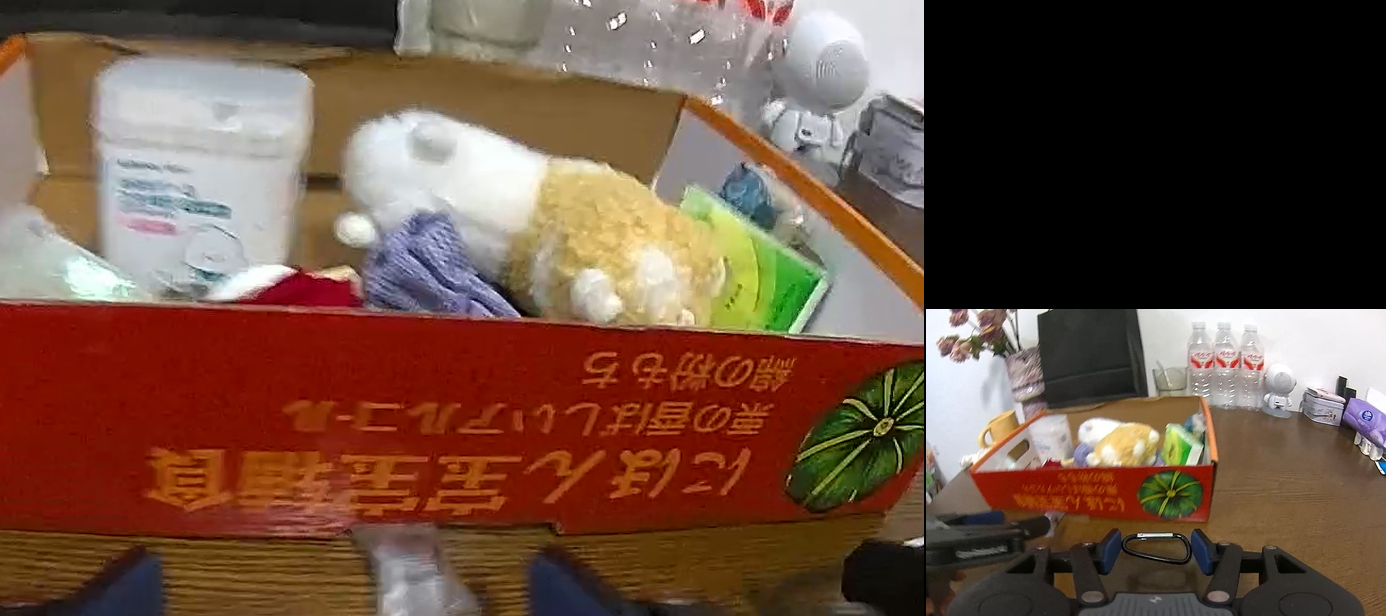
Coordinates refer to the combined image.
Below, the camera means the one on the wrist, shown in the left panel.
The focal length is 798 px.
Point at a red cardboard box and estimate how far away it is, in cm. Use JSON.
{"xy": [244, 417], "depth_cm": 16.8}
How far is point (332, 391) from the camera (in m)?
0.166
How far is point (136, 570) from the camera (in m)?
0.125
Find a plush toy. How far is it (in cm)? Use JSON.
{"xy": [552, 216], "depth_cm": 23.7}
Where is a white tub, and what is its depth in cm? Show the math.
Position in the image: (196, 174)
Endpoints: (95, 177), (304, 177)
Span in pixels = 304 - 95 = 209 px
True span: about 6.6 cm
Depth = focal length * true span / span in pixels = 798 * 6.6 / 209 = 25.2 cm
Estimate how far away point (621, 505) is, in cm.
20.1
